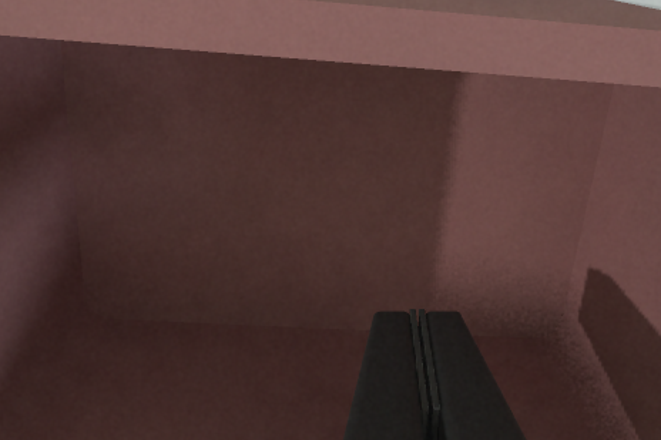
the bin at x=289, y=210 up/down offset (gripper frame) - 0.6 centimeters up
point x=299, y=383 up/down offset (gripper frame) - 3.2 centimeters down
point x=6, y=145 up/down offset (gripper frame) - 3.4 centimeters up
